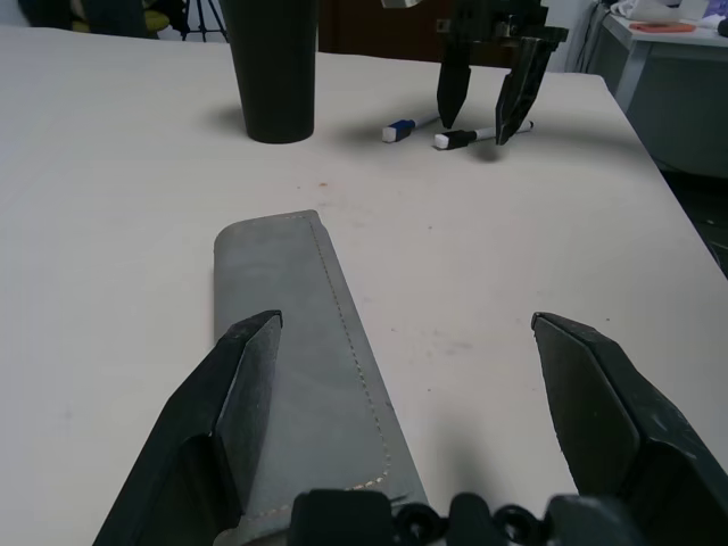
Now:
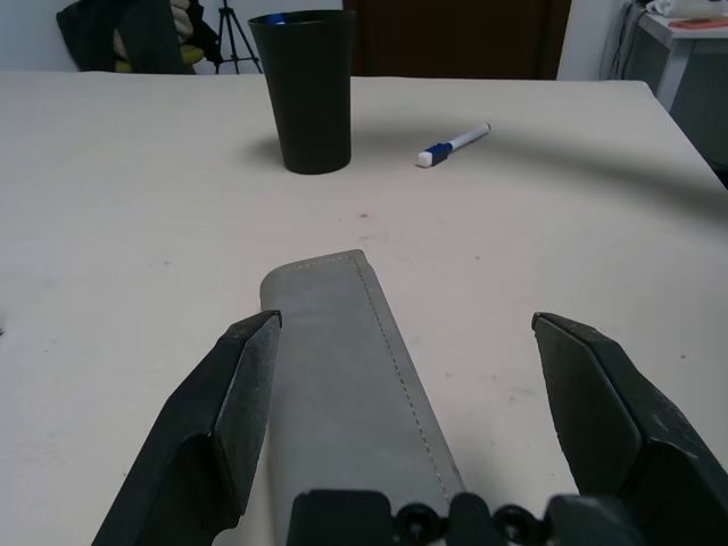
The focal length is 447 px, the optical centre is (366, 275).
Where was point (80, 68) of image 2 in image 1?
[32, 24]
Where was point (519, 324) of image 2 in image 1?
[463, 288]
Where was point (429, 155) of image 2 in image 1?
[393, 130]
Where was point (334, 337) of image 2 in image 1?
[284, 288]
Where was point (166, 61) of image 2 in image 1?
[128, 26]
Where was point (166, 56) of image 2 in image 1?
[128, 19]
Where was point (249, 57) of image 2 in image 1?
[218, 29]
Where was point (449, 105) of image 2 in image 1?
[415, 85]
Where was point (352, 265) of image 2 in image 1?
[305, 224]
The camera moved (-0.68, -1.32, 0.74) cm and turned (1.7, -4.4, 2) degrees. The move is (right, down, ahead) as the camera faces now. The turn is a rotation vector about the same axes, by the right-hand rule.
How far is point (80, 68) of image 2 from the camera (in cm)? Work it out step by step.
In image 1: (32, 24)
Lens distortion: small
With the camera's turn undone = (32, 24) rotated by (-1.7, 4.4, -2) degrees = (80, 64)
Disparity in y = 64 − 68 = -4 px, too small to triangulate
Depth ≈ 152.6 cm
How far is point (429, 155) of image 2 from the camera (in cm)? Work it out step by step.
In image 1: (393, 130)
Lens distortion: small
With the camera's turn undone = (393, 130) rotated by (-1.7, 4.4, -2) degrees = (422, 142)
Disparity in y = 142 − 155 = -13 px
Pixels from centre = 142 − 275 = -133 px
Depth = (focal length × move down − pixels from centre × move ahead) ÷ disparity = (447 × (-1.32) − (-133) × 0.74) ÷ (-13) = (-590.04 − (-98.42)) ÷ (-13) = -491.62 ÷ (-13) = 37.8 cm
